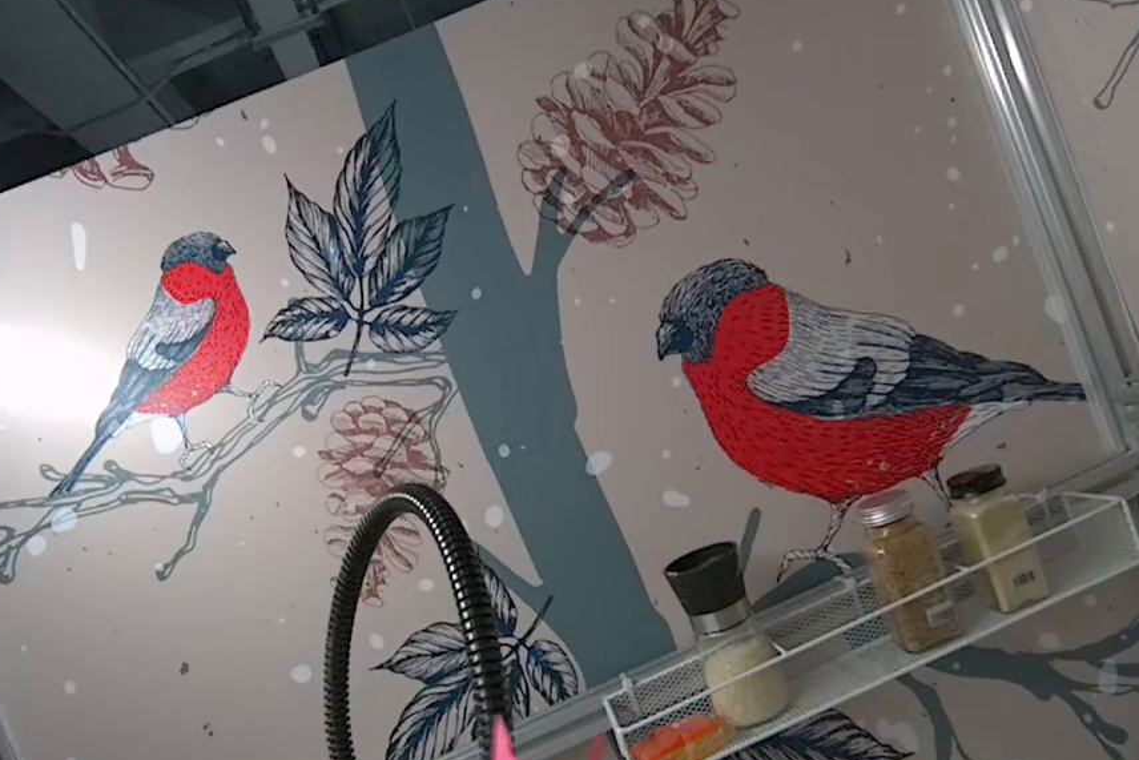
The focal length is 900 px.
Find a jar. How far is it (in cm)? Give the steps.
Location: (900, 543)
Opposite edges: (881, 493), (934, 647)
Size in pixels = sqrt((934 - 881)^2 + (647 - 493)^2) = 163 px
Physical size: about 12.1 cm
Distance = focal length * physical size / size in pixels = 900 * 12.1 / 163 = 66.8 cm
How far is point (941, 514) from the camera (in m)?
0.724
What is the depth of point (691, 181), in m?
0.793
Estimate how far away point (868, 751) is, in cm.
81.9
